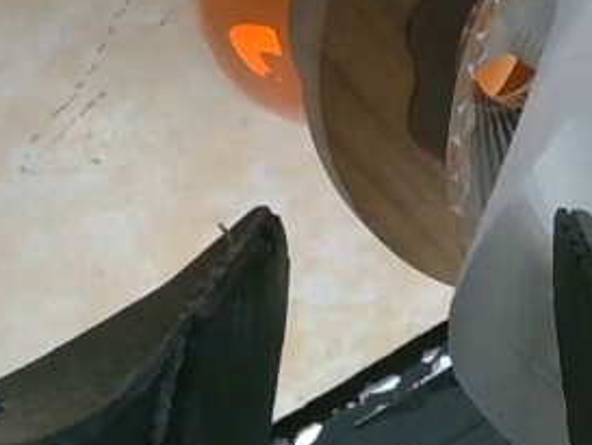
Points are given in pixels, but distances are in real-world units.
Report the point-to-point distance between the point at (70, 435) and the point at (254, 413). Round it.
approx. 6 centimeters
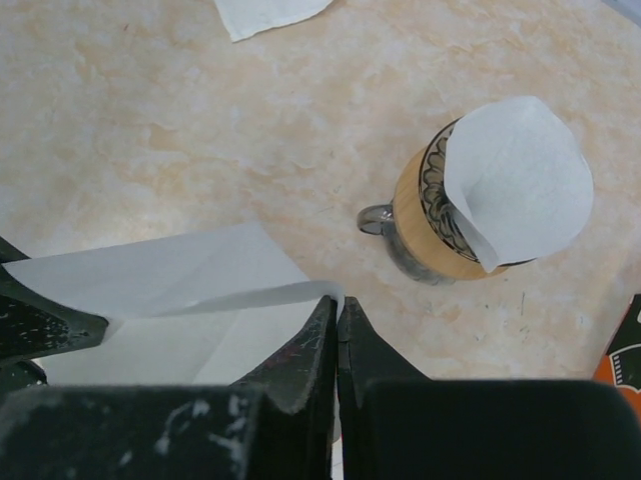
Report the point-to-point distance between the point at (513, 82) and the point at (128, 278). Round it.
approx. 48 centimeters
